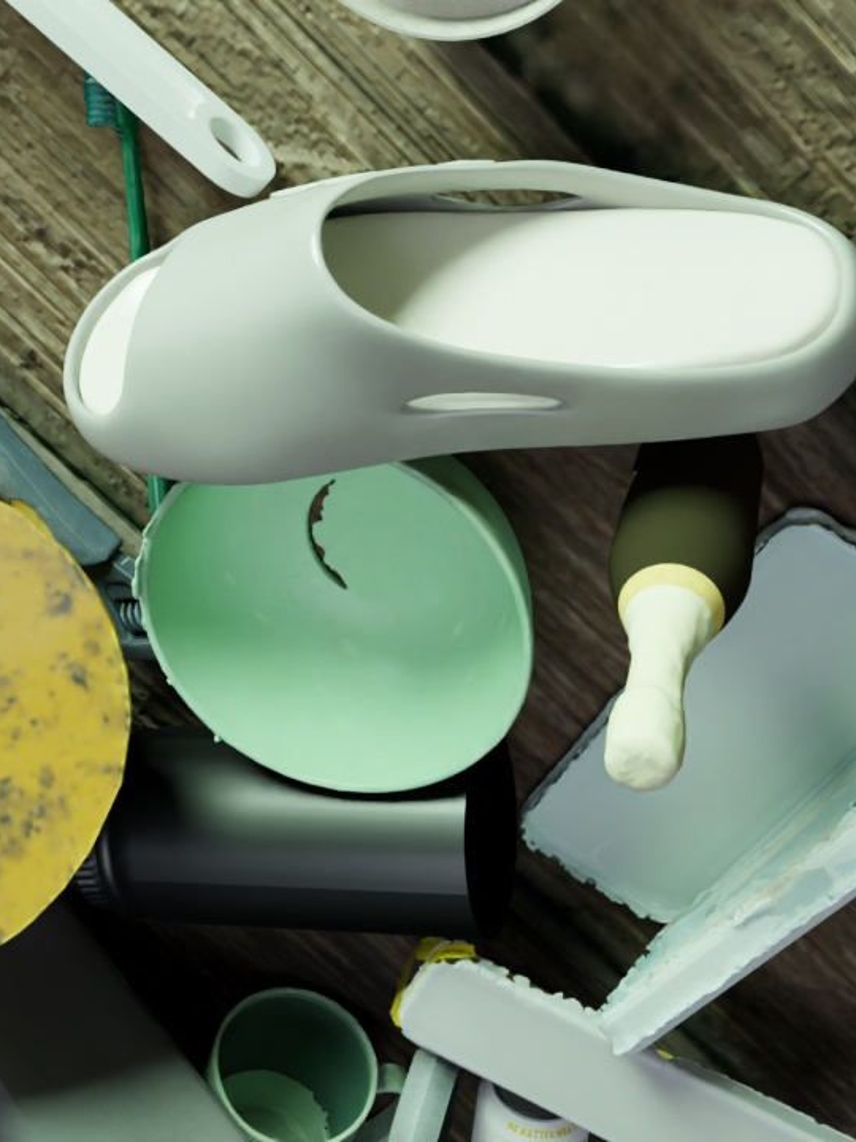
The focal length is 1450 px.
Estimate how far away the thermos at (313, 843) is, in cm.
62.5
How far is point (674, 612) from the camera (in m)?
0.433
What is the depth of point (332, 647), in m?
0.516
